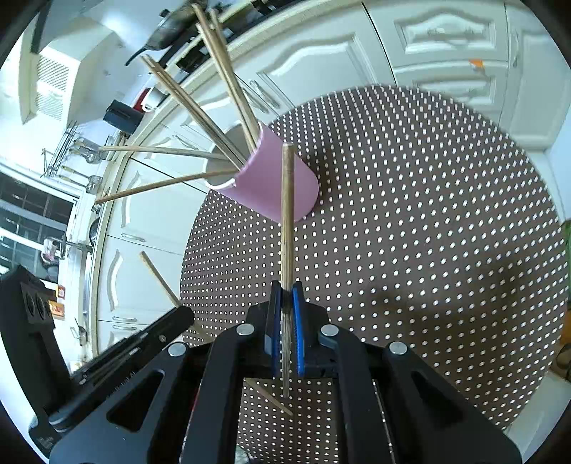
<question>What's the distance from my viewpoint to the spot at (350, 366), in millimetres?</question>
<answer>The spot at (350, 366) sits 59 mm from the camera.</answer>
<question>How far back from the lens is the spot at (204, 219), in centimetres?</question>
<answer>From the viewpoint of this photo, the spot at (204, 219) is 38.7 cm away.</answer>
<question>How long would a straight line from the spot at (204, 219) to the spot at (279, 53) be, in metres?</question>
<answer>As the crow flies, the spot at (204, 219) to the spot at (279, 53) is 0.468 m.</answer>
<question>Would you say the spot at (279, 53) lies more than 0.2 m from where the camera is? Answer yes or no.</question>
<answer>yes</answer>
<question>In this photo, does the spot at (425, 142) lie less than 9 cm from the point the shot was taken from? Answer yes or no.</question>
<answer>no</answer>
